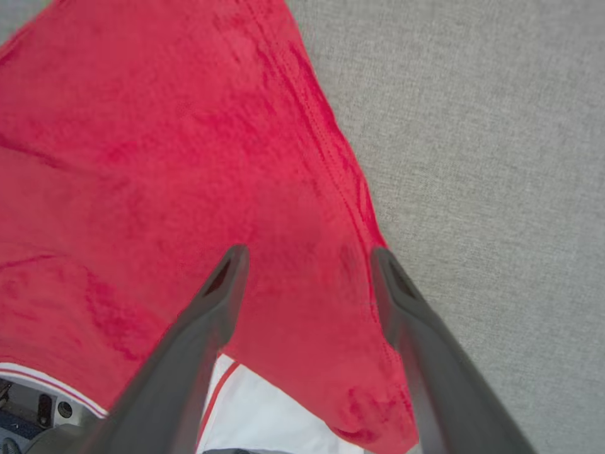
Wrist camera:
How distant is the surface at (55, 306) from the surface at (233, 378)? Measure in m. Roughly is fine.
Roughly 0.12 meters

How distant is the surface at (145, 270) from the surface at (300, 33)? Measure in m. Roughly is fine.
Roughly 0.16 meters

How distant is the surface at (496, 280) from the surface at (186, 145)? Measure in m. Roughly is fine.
Roughly 0.19 meters

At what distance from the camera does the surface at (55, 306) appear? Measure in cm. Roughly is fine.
Roughly 18 centimeters

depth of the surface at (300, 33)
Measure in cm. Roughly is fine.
Roughly 16 centimeters

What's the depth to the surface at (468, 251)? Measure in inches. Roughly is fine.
Roughly 7 inches

